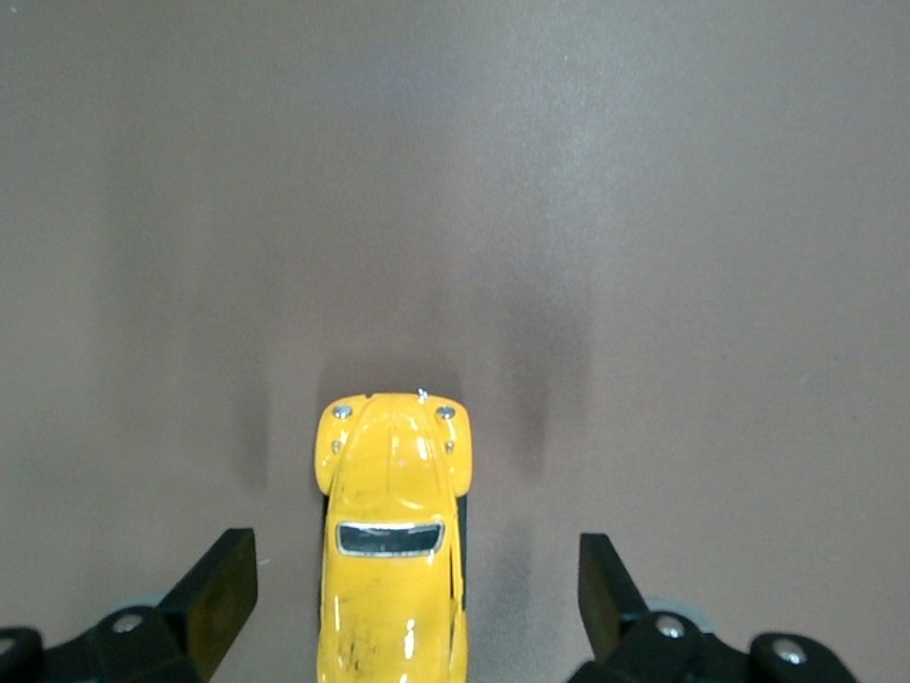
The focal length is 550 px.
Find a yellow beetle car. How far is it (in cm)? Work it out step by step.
Position in the image: (393, 456)
Endpoints: (324, 537), (464, 537)
Span in the image = 464 - 324 = 140 px
Physical span ≈ 3.8 cm
Depth = focal length * physical span / span in the image = 550 * 3.8 / 140 = 14.9 cm
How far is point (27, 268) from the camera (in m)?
0.170
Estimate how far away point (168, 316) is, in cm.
17.3
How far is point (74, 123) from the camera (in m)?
0.171
